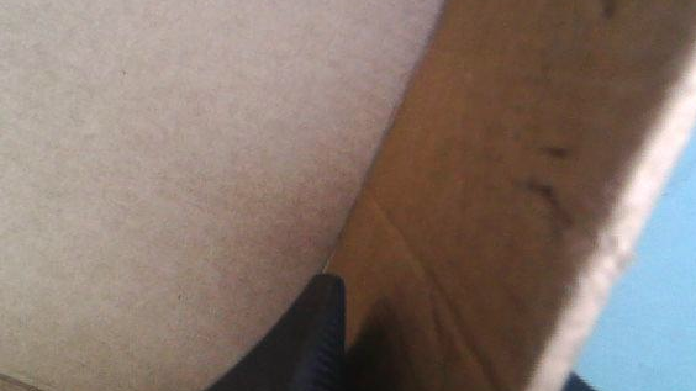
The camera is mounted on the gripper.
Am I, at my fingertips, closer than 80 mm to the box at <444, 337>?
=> Yes.
